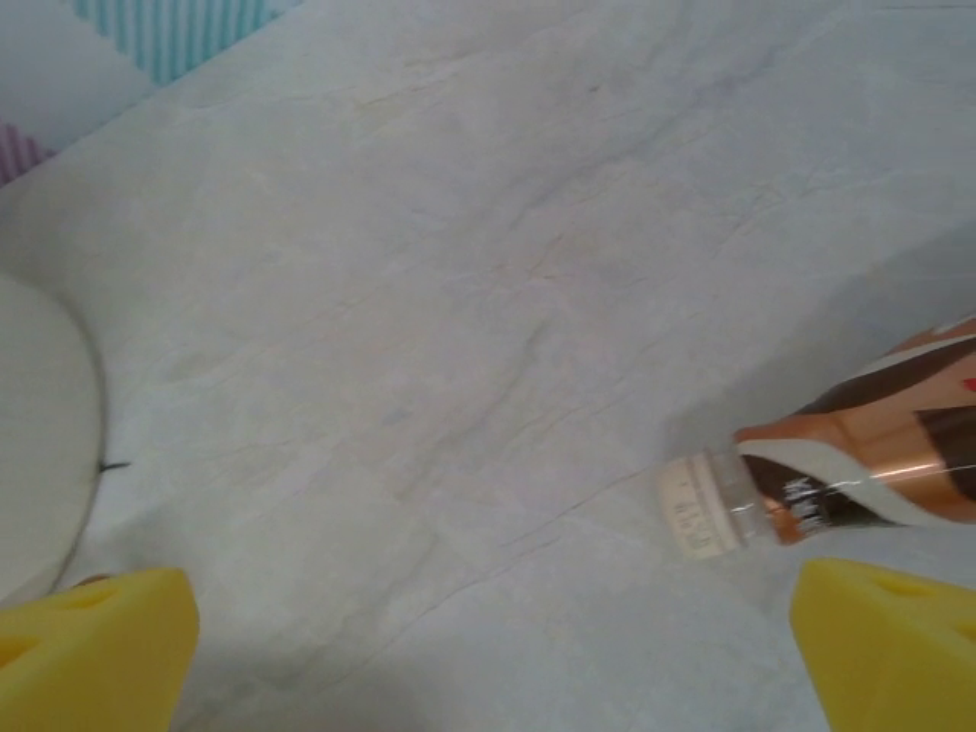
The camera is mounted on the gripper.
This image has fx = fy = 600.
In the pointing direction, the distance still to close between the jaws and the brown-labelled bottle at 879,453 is 6.9 cm.
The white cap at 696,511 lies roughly 11.4 cm from the fingertips.
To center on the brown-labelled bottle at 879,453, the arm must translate right.
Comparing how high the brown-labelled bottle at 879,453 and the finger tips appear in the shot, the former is higher.
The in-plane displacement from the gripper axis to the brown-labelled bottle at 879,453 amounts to 10.8 cm to the right and 2.1 cm down.
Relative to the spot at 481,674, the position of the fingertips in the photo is higher.
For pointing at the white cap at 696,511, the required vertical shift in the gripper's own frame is down.
